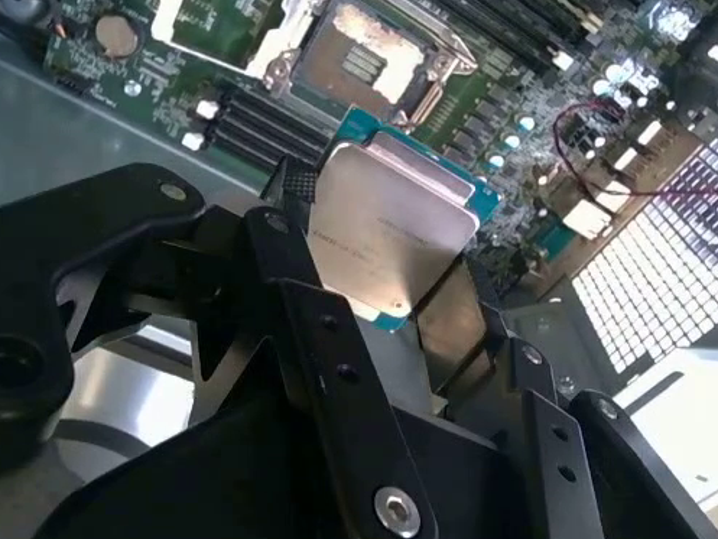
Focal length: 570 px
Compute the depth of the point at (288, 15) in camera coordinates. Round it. 27 cm.
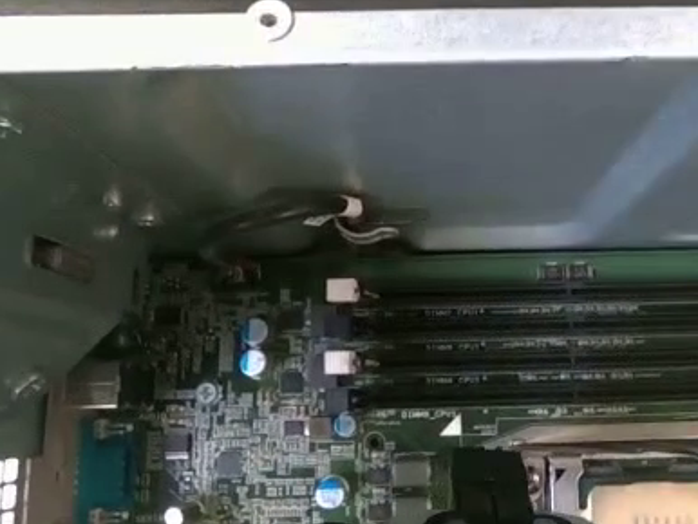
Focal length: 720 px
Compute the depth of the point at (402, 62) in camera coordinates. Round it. 7 cm.
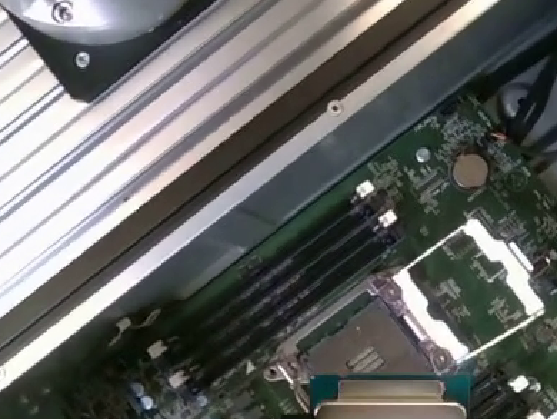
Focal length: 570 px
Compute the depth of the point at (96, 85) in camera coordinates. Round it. 38 cm.
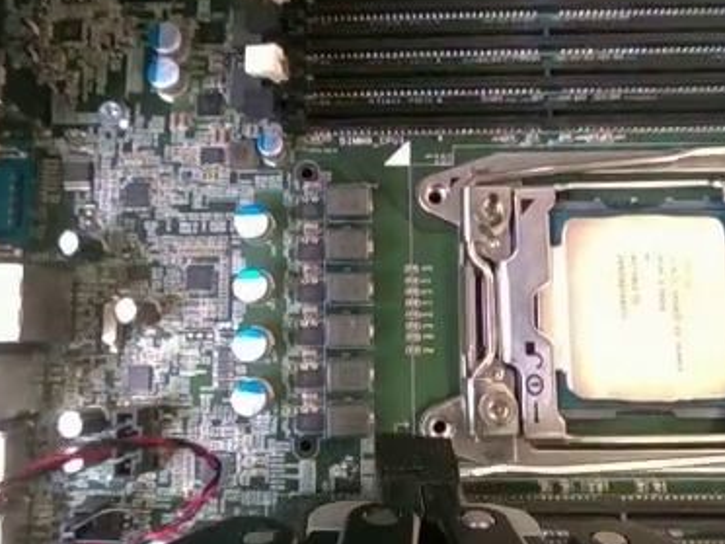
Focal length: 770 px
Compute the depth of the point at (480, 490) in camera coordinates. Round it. 18 cm.
